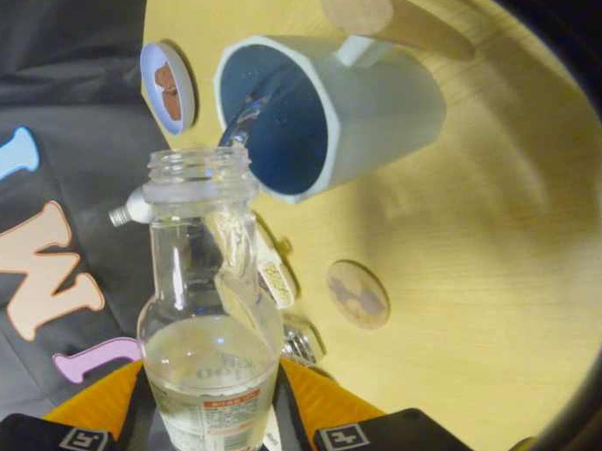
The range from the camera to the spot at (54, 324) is 50.4 centimeters.
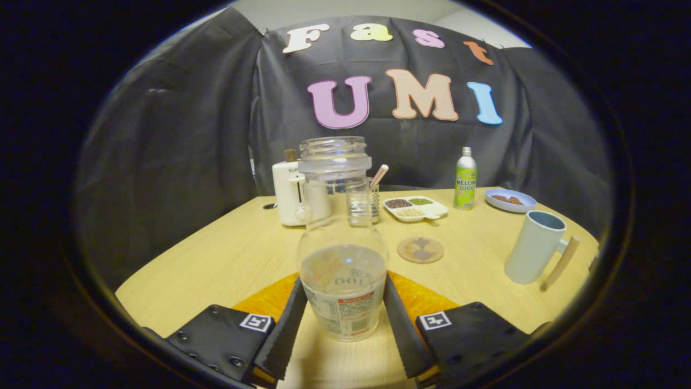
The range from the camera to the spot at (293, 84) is 71.6 centimeters.
